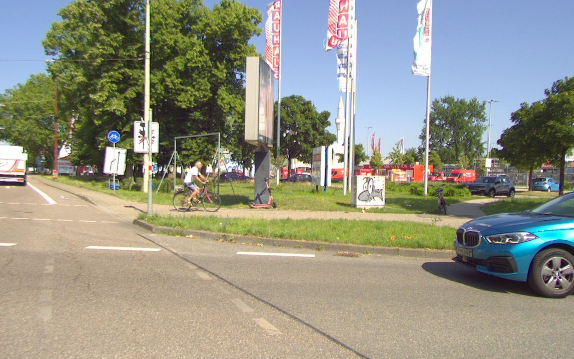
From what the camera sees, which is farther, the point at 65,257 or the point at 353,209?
the point at 353,209

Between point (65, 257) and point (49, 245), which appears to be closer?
point (65, 257)

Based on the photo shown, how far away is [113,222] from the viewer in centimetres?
1210

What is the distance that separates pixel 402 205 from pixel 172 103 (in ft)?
102

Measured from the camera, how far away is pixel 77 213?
14142 millimetres

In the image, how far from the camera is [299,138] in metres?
38.0

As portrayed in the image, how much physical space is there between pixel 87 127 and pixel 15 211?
33.1 m

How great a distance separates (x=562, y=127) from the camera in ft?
76.9

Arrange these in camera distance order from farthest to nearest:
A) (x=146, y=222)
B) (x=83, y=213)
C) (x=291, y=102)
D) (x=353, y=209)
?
(x=291, y=102)
(x=353, y=209)
(x=83, y=213)
(x=146, y=222)

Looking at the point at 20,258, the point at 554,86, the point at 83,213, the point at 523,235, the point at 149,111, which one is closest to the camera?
the point at 523,235

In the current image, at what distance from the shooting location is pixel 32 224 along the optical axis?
10.9 m

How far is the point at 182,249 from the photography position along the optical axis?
808 cm

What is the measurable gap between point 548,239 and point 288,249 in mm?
4616

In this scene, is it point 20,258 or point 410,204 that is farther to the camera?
point 410,204

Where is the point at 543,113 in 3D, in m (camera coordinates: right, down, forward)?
(14.74, -3.67, 24.57)

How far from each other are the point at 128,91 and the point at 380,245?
120 ft

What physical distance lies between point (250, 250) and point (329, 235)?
181cm

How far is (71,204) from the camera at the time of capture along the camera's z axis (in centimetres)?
1718

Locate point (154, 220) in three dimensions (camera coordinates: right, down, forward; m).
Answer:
(-3.55, 1.05, 11.19)

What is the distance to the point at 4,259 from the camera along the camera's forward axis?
6.82m

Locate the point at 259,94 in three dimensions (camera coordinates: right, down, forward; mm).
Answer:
(-973, -2872, 14816)

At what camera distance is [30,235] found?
9.18 metres

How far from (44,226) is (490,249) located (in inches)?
403
